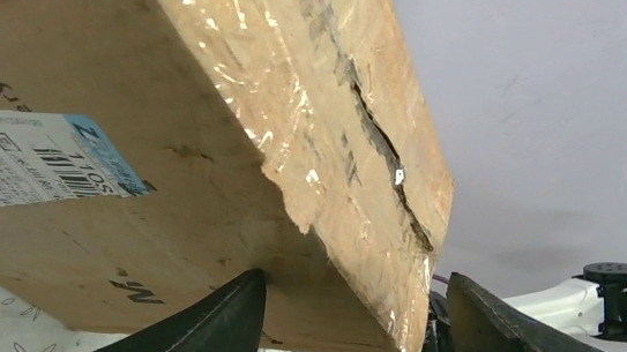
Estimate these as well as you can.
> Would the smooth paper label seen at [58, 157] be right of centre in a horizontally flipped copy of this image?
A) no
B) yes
B)
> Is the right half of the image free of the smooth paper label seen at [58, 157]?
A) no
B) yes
B)
